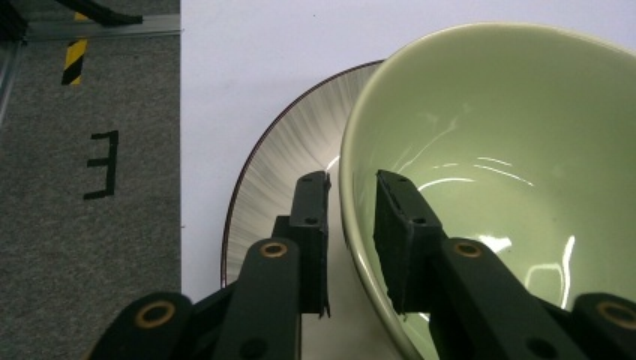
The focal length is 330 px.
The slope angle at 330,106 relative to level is 52 deg.
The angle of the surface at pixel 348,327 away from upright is 87 deg.
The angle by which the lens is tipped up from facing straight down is 28 deg.
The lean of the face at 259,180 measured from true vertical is 40 deg.
